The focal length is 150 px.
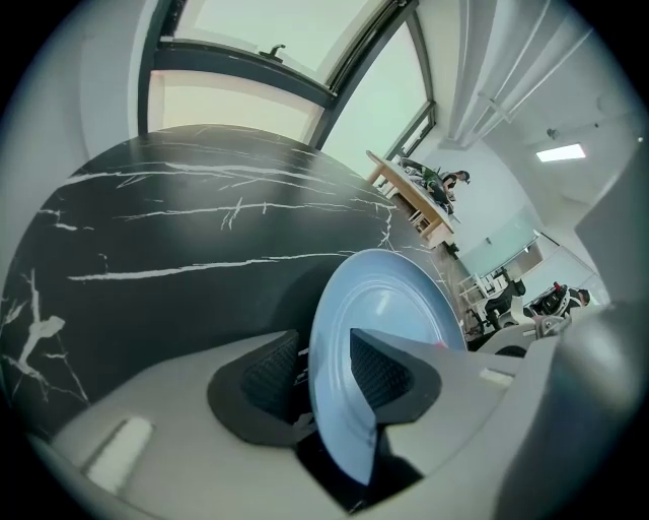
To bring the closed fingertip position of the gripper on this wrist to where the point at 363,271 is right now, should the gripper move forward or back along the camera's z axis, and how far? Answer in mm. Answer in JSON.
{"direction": "forward", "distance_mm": 55}

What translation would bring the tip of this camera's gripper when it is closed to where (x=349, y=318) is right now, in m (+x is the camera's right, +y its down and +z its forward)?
(0.017, 0.008, 0.031)

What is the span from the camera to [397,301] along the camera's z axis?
0.598 ft

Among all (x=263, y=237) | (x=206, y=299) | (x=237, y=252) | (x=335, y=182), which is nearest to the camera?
(x=206, y=299)

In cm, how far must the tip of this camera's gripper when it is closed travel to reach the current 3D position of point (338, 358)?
3.7

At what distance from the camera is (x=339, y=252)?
0.20 meters

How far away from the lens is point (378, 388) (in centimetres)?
7.3

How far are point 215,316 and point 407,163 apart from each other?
2.01m

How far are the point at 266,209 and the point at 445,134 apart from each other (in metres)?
3.76

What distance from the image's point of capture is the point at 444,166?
8.249ft

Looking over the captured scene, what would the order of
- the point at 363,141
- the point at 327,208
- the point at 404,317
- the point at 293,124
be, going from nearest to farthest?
the point at 404,317 → the point at 327,208 → the point at 293,124 → the point at 363,141

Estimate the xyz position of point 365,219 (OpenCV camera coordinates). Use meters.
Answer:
(0.082, -0.068, 0.287)

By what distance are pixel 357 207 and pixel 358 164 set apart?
1.67 metres

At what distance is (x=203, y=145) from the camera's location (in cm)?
19.3

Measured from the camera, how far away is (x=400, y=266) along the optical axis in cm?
19.6

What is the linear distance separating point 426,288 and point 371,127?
1.62m

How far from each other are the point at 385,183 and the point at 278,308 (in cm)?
306.7

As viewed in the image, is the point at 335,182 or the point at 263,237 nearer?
the point at 263,237

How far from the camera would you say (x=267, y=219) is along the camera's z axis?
16.9 centimetres

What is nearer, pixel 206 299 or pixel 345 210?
pixel 206 299

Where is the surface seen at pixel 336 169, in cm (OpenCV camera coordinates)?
(3.5, -23.7, 38.9)

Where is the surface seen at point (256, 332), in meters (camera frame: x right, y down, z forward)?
(-0.050, 0.058, 0.102)

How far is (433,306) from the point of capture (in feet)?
0.65

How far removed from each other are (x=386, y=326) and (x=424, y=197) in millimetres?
1032

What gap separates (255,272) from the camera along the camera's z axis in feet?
0.42

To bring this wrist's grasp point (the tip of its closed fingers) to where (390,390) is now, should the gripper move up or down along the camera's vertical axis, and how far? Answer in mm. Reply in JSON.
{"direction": "down", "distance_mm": 21}
